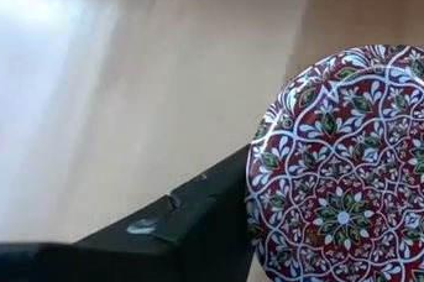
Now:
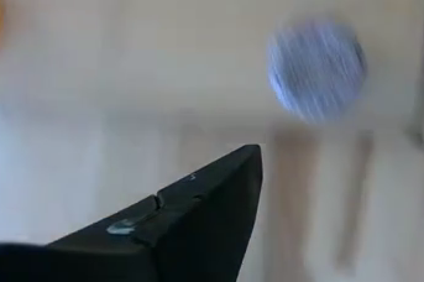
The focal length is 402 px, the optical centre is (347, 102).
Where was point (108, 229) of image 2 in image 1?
on the gripper
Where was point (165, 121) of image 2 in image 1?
out of view
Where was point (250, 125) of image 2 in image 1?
out of view
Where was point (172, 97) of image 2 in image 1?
out of view
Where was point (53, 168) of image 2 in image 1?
out of view
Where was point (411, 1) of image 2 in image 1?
out of view
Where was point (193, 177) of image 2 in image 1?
on the gripper
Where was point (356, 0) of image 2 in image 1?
out of view
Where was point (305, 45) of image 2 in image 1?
out of view
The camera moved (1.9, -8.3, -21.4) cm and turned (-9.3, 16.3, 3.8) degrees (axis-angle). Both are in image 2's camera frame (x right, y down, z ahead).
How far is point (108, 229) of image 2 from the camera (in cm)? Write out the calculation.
Match in image 1: it moves with the camera, so can't triangulate
Depth by eye ≈ 6.5 cm
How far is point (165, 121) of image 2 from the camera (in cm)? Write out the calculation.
Match in image 1: out of view, so can't triangulate
Depth by eye ≈ 32.1 cm
